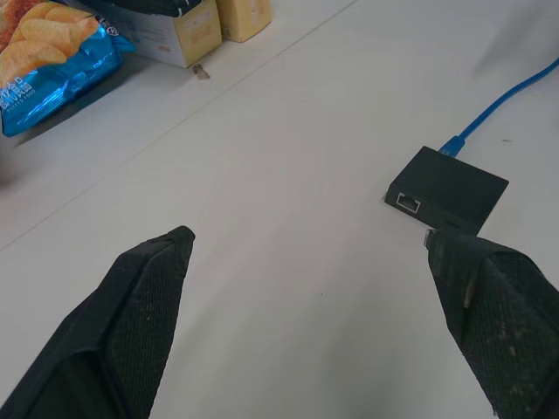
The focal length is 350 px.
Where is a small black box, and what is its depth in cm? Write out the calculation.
Pixel: (445, 192)
Edges: (399, 174), (490, 212)
Apparent span = sqrt((490 - 399)^2 + (212 - 174)^2) = 99 px
Actual span ≈ 5.5 cm
Distance = focal length * actual span / apparent span = 350 * 5.5 / 99 = 19.4 cm
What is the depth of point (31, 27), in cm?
27.7
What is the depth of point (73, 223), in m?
0.240
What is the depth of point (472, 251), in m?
0.078
